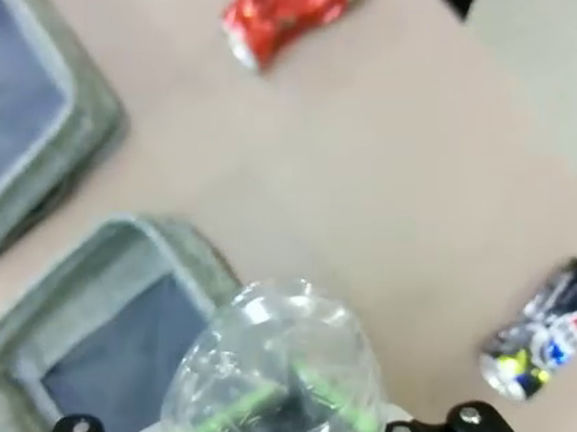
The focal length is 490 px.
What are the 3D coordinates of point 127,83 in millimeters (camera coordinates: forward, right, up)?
(413, -139, 117)

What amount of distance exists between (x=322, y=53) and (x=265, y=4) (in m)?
0.07

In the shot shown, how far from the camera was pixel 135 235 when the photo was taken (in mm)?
361

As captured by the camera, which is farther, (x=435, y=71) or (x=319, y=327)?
(x=435, y=71)

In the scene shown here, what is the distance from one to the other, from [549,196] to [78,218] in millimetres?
391

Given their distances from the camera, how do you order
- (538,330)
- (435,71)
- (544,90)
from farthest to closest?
1. (544,90)
2. (435,71)
3. (538,330)

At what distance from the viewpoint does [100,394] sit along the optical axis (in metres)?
0.38

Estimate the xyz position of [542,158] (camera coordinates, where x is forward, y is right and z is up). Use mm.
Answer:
(371, 206, 49)

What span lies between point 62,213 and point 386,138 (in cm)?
28.0

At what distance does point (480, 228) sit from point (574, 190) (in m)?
0.09

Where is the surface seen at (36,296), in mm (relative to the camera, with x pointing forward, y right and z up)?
(327, -182, -56)

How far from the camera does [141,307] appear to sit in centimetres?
38.3

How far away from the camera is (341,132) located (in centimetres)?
39.0

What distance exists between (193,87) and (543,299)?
0.33 m

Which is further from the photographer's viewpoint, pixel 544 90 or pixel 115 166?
pixel 544 90

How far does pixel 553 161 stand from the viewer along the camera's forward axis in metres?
0.37

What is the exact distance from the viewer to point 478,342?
36.2 cm

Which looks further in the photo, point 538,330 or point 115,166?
point 115,166

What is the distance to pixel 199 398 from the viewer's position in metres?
0.12

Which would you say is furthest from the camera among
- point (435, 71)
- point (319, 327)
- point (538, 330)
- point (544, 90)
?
point (544, 90)

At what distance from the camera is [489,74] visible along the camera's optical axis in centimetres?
38.2

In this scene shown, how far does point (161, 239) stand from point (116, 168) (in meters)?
0.13

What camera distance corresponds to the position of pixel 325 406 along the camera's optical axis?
0.357 ft
